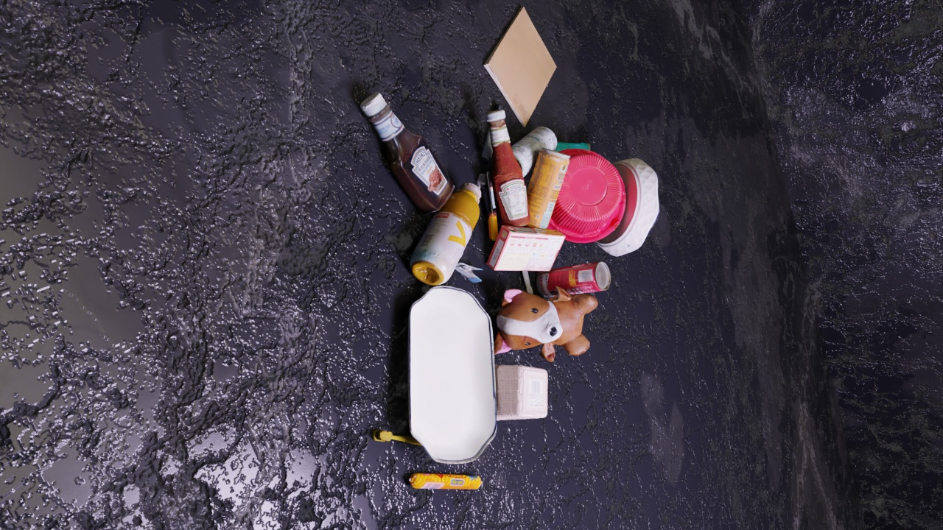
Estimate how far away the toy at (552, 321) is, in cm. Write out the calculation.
Opposite edges: (500, 308), (596, 307)
Real size across the line of sight ≈ 16.8 cm
Size in the image = √((596 - 500)² + (308 - 307)²) = 96 px
Focal length ≈ 680 px
Distance = focal length × real size / size in the image = 680 × 16.8 / 96 = 119.0 cm
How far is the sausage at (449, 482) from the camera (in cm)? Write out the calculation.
Opposite edges: (408, 480), (482, 482)
Real size across the line of sight ≈ 11.2 cm
Size in the image = √((482 - 408)² + (482 - 480)²) = 74 px
Distance = focal length × real size / size in the image = 680 × 11.2 / 74 = 102.9 cm
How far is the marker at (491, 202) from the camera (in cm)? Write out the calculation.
Opposite edges: (488, 171), (494, 240)
Real size across the line of sight ≈ 12.2 cm
Size in the image = √((494 - 488)² + (240 - 171)²) = 69 px
Distance = focal length × real size / size in the image = 680 × 12.2 / 69 = 120.2 cm
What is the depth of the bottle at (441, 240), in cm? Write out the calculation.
Opposite edges: (475, 184), (421, 282)
Real size across the line of sight ≈ 17.7 cm
Size in the image = √((475 - 421)² + (282 - 184)²) = 112 px
Distance = focal length × real size / size in the image = 680 × 17.7 / 112 = 107.5 cm
